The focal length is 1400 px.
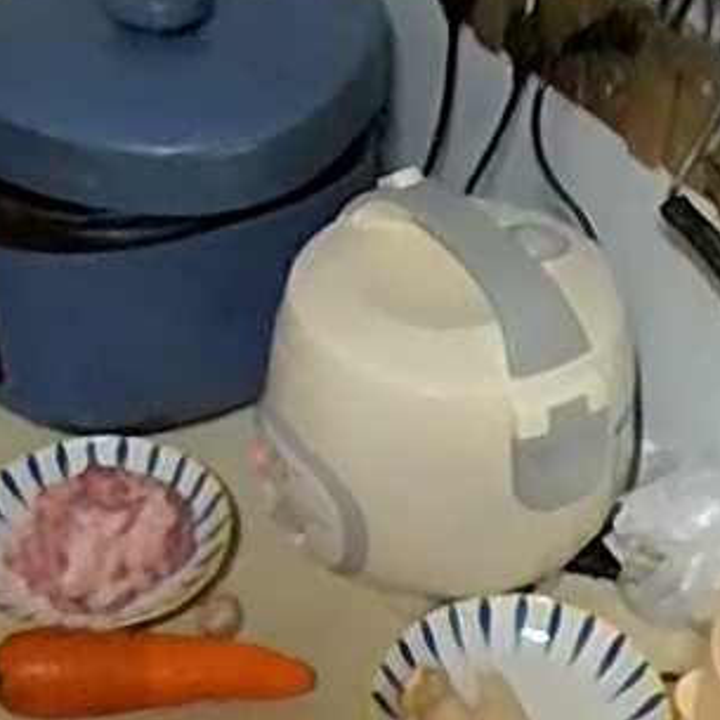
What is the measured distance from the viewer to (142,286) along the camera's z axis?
3.042 feet

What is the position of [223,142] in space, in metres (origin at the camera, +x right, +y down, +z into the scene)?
(-0.087, -0.139, 0.925)

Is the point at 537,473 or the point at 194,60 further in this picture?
the point at 194,60

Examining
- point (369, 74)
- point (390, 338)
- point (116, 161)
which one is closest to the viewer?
point (390, 338)

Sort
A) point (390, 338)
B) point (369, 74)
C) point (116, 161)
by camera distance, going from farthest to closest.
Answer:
point (369, 74)
point (116, 161)
point (390, 338)

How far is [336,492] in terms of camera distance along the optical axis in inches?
33.17

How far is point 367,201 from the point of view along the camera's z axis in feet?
2.910

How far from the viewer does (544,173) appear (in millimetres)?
913

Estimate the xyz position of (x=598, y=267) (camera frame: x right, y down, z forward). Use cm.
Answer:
(14.5, -5.6, 85.2)

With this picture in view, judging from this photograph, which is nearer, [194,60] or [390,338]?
[390,338]

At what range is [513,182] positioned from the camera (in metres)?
0.951

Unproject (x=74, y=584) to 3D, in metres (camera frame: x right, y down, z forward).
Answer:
(-0.178, 0.140, 0.878)

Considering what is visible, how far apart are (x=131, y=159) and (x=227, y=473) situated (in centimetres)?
26.2

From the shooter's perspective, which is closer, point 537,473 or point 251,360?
point 537,473

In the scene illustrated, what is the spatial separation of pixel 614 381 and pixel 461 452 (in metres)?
0.101

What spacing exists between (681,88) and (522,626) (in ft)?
1.121

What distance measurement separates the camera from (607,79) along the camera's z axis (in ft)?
2.931

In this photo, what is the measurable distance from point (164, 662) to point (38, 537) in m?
0.121

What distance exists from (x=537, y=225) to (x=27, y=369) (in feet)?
1.233

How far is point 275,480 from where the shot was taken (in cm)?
87.6

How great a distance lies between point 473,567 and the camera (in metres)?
0.860

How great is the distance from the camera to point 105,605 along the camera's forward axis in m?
0.881

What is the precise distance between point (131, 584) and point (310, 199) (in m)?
0.275
